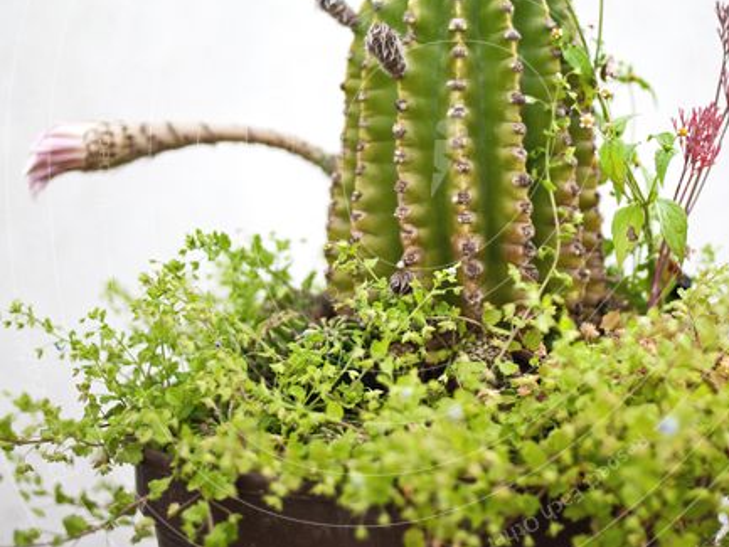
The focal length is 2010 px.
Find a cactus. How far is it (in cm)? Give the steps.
Location: (436, 137)
Edge pixels: (47, 132), (593, 142)
Span in pixels = sqrt((593 - 47)^2 + (142 - 132)^2) = 546 px
Physical span: about 25.6 cm
Distance from the camera = focal length * physical span / span in pixels = 2010 * 25.6 / 546 = 94.2 cm
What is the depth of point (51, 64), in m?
1.149
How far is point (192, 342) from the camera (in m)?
0.927
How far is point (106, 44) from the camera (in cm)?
115.8
